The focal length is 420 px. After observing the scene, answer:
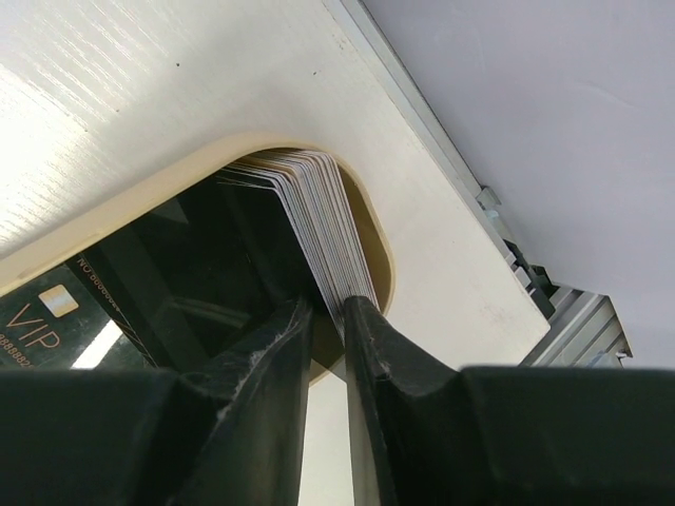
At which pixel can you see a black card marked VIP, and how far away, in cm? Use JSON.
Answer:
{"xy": [64, 307], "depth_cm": 15.4}

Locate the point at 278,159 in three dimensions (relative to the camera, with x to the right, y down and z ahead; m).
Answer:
(-0.019, -0.030, 0.139)

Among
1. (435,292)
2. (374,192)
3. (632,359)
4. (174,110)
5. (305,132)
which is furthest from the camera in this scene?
(632,359)

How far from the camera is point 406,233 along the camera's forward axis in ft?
0.746

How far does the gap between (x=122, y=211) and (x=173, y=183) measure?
18 millimetres

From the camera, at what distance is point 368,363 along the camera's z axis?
0.081m

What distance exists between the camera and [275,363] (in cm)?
8.2

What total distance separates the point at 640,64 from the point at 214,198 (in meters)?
0.180

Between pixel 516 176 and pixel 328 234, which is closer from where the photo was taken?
pixel 328 234

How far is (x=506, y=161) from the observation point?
26.4 centimetres

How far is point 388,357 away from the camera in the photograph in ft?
0.277

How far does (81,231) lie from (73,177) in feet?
0.101

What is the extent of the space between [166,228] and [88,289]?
0.121ft

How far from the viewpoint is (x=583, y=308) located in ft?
1.066

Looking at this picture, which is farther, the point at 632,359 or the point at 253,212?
the point at 632,359

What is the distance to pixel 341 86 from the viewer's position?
7.24 inches

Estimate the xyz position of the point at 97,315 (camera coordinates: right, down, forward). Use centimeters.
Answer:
(-9.2, 2.6, 16.0)

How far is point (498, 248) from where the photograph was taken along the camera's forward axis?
26.7 cm
